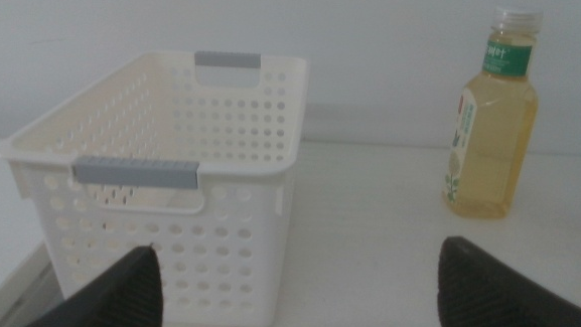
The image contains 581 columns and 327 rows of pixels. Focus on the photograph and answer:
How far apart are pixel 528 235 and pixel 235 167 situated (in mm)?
339

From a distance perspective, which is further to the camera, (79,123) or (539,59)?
(539,59)

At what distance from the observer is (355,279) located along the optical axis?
1.291 ft

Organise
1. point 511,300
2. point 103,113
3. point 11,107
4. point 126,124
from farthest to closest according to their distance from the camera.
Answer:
1. point 11,107
2. point 126,124
3. point 103,113
4. point 511,300

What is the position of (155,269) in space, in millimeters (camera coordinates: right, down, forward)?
(-33, 26, 112)

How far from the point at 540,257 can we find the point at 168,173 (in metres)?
0.351

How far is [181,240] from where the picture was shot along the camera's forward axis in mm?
292

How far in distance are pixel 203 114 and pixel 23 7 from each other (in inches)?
11.30

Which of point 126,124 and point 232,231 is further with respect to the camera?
point 126,124

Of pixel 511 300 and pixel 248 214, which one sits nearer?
pixel 511 300

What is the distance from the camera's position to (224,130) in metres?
0.532

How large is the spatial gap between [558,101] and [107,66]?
1.940ft

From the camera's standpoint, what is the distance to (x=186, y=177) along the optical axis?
0.256 m

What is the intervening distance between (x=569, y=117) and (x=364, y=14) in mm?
300

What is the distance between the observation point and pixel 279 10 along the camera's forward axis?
0.561m

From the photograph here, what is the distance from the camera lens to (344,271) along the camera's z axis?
403 mm

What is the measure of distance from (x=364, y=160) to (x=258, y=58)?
0.202 metres

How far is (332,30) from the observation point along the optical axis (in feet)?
1.859

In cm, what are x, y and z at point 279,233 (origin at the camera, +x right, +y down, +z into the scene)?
(-0.7, 4.6, 29.5)

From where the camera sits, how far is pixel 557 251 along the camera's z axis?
0.431 metres

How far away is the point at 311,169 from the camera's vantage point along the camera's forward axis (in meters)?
0.573

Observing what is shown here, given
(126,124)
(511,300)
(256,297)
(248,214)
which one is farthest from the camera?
(126,124)

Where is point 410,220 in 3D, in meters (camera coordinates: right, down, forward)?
(0.125, 0.060, 0.475)
